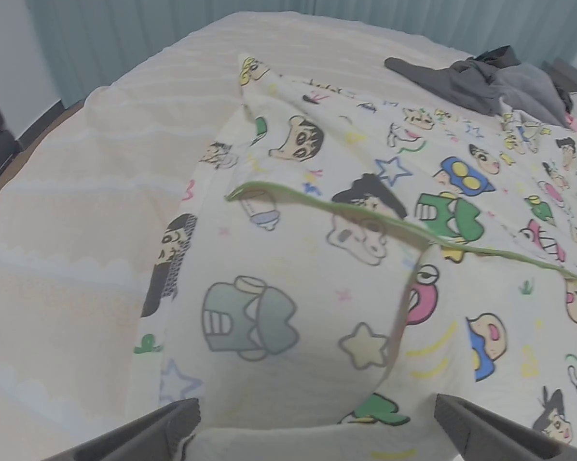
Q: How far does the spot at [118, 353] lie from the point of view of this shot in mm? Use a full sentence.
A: The range from the camera to the spot at [118, 353] is 100mm.
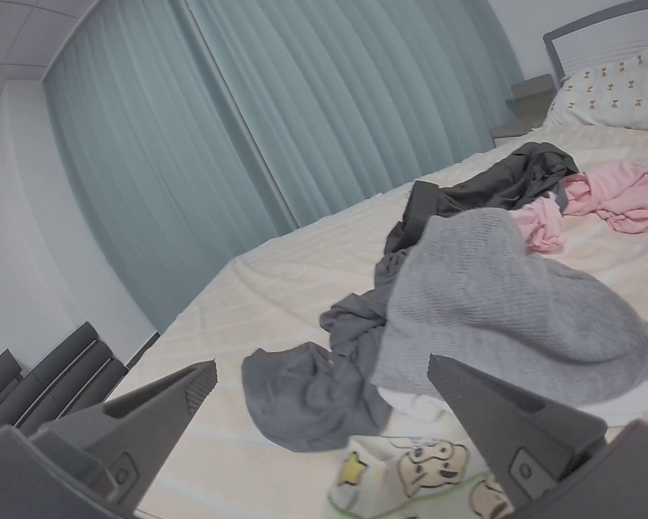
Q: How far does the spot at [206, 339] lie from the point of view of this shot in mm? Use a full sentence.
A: The range from the camera to the spot at [206, 339] is 445mm.
